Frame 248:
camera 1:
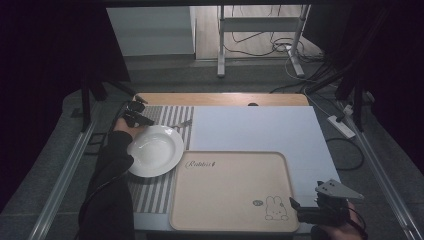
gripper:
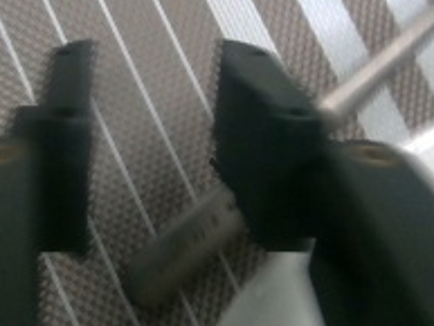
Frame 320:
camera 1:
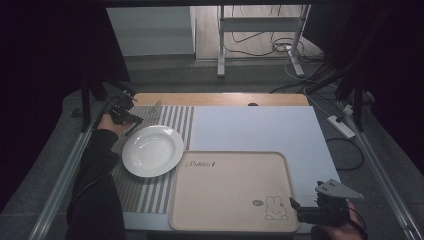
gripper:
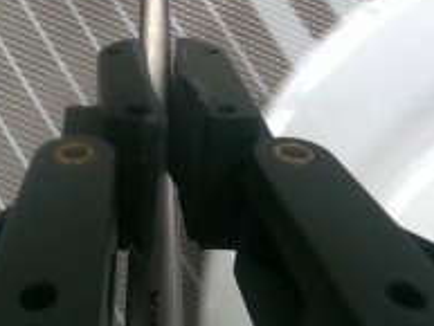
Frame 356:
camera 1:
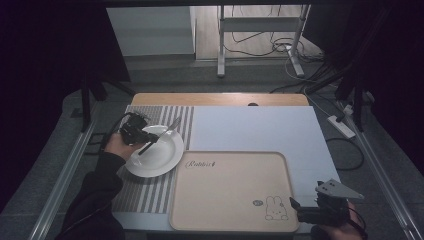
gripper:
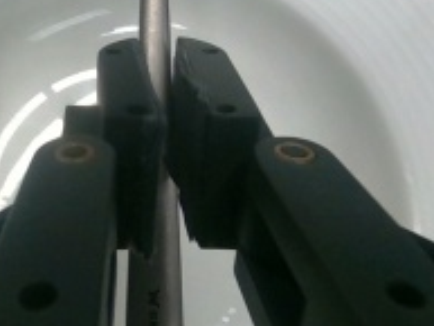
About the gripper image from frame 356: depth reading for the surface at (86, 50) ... 15.1 cm.
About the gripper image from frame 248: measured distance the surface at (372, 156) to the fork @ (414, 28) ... 7.1 cm.
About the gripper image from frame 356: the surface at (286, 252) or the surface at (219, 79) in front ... The surface at (286, 252).
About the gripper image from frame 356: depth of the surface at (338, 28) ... 15.8 cm.
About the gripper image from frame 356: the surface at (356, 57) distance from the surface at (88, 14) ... 8.4 cm.
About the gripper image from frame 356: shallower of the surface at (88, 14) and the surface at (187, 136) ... The surface at (187, 136).
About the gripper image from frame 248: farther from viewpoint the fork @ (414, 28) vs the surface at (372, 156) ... The fork @ (414, 28).
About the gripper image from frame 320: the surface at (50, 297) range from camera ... 5.4 cm.
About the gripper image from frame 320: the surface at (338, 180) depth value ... 7.8 cm.
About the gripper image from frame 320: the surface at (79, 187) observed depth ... 7.0 cm.
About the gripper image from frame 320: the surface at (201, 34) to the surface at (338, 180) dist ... 8.8 cm.
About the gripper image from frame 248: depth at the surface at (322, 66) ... 13.1 cm.
